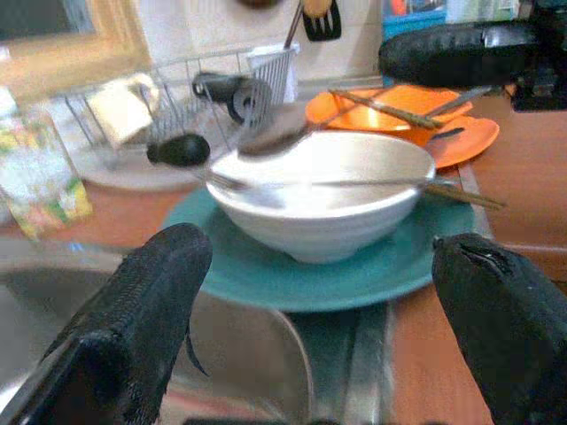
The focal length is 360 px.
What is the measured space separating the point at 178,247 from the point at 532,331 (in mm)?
73

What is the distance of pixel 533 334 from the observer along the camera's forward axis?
0.063 m

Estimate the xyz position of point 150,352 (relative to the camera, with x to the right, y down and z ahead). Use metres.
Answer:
(-0.026, 0.026, 0.068)

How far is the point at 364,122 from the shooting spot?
448 mm

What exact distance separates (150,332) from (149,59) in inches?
29.48

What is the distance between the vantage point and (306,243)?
0.214 m

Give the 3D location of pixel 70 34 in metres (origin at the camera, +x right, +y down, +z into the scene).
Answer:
(-0.372, -0.312, 0.608)

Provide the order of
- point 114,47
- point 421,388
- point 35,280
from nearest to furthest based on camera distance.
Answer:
point 421,388, point 35,280, point 114,47

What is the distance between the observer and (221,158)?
11.26 inches

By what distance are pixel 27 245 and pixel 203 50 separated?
613 mm

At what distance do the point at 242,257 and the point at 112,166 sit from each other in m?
0.302

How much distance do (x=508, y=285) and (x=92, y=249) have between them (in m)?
0.357

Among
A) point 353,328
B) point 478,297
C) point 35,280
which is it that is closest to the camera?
point 478,297

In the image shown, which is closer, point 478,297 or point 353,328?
point 478,297

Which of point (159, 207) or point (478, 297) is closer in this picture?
point (478, 297)

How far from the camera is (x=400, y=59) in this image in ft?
0.622

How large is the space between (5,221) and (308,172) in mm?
353

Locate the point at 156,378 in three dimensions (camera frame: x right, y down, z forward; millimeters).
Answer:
(-26, 33, 72)

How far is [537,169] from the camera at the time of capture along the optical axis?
365mm

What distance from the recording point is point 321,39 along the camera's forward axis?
0.731m

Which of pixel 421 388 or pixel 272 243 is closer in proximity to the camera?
pixel 421 388

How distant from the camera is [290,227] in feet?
0.662

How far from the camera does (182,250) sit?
3.30 inches
